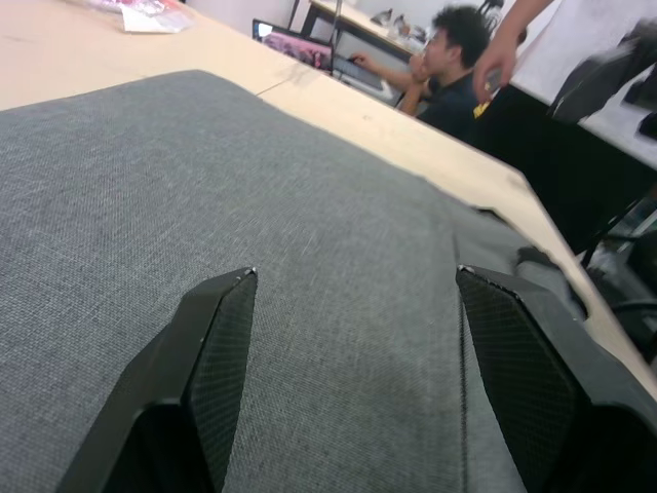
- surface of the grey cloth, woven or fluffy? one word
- Woven
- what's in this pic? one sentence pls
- A black two-jaw gripper is over a grey cloth on a light wooden table, with a person sitting at a laptop in the background and another person's arm at the upper right.
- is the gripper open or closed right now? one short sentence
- The gripper is open.
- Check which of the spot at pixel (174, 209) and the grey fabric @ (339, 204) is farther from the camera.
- The grey fabric @ (339, 204)
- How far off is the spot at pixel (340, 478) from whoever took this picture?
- 0.092 m
